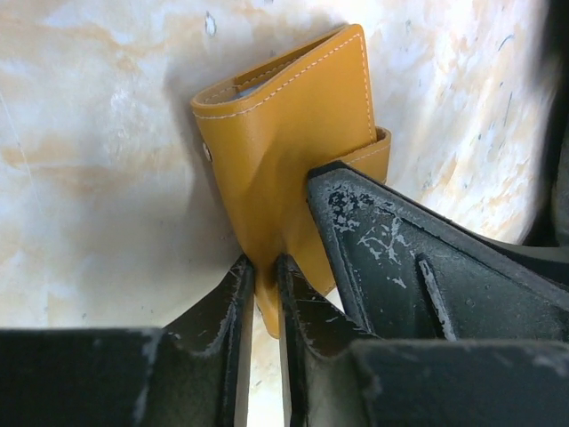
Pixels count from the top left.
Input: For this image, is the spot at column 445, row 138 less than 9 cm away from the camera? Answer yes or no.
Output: no
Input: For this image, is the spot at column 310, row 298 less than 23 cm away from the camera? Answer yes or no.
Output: yes
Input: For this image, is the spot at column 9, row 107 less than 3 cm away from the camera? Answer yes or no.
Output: no
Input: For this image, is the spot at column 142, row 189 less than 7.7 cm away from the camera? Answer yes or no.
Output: no
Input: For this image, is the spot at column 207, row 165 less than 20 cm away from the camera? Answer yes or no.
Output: yes
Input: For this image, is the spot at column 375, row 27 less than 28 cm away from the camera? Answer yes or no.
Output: yes
